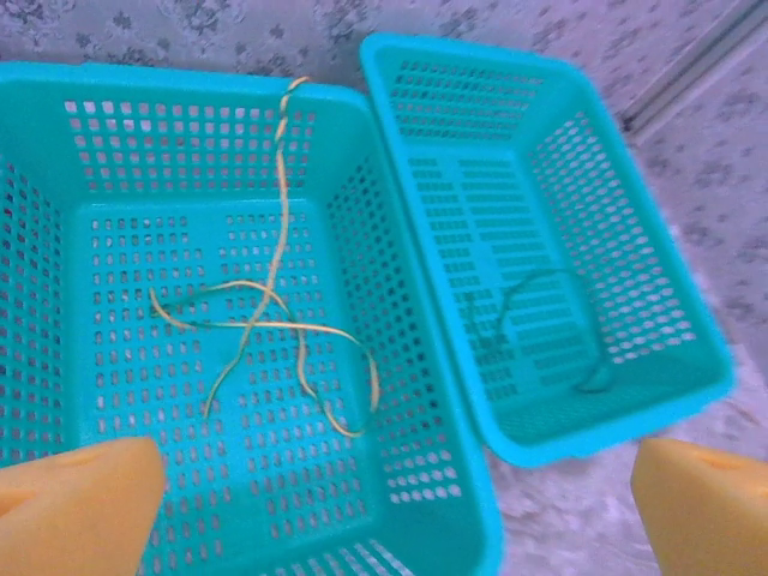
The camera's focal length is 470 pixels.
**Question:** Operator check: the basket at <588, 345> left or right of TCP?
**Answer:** Right, I think.

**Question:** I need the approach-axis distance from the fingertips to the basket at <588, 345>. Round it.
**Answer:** I'd say 13in.

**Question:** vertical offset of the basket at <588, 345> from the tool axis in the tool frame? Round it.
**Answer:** The gripper should go 7in down.

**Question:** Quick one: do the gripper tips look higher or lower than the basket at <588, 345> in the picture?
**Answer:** In the picture, the gripper tips appear lower than the basket at <588, 345>.

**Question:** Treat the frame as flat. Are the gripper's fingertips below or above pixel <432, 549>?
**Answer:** The gripper's fingertips appear above pixel <432, 549> in the frame.

